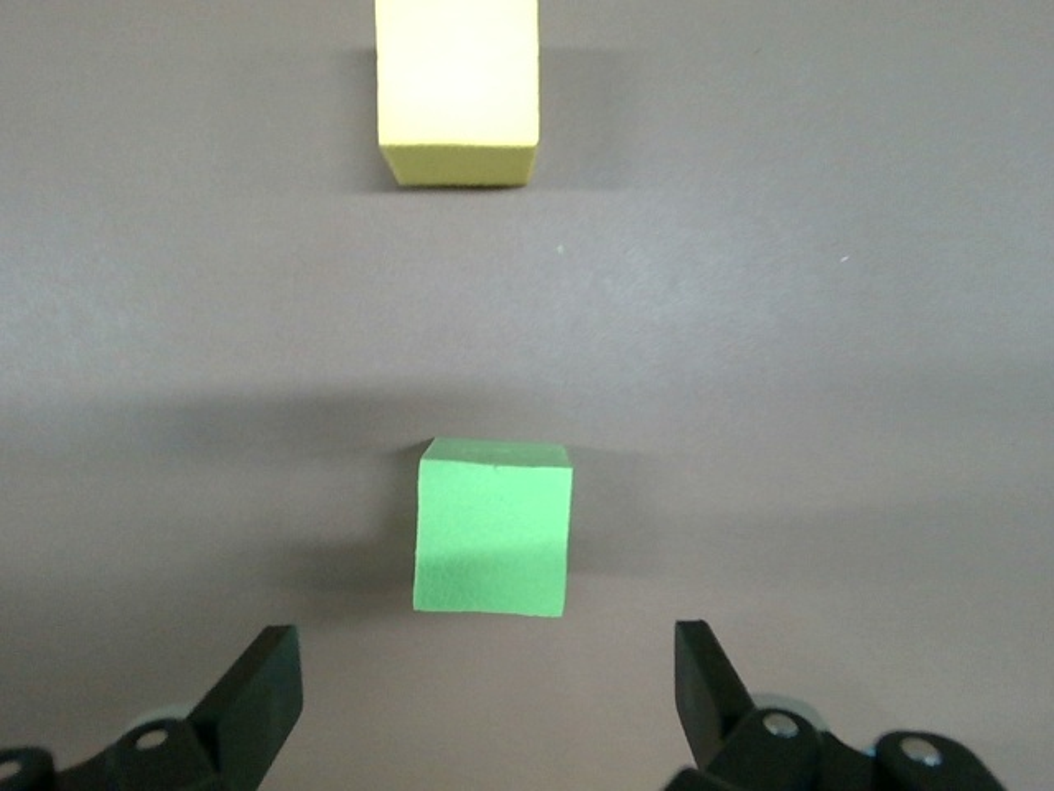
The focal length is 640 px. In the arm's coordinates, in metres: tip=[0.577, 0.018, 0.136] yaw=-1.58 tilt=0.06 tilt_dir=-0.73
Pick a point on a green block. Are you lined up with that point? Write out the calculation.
Green block: pixel (496, 524)
Where the gripper would land: (492, 532)
Offset right in the picture ≈ 0.001 m
Offset up in the picture ≈ 0.003 m
Picture right, in the arm's axes = (cos(yaw), sin(yaw)) = (cos(-1.58), sin(-1.58)) = (-0.009, -1.000)
Picture up, in the arm's axes = (-sin(yaw), cos(yaw)) = (1.000, -0.009)
Move = offset right * picture right + offset up * picture up = 0.001 * (-0.009, -1.000) + 0.003 * (1.000, -0.009) = (0.003, -0.001) m
New position = tip + move = (0.577, 0.018) + (0.003, -0.001) = (0.580, 0.017) m
Distance to move = sqrt(0.003^2 + (-0.001)^2) = 0.003 m
Lined up (within 0.02 m)? 0.003 < 0.02, so yes
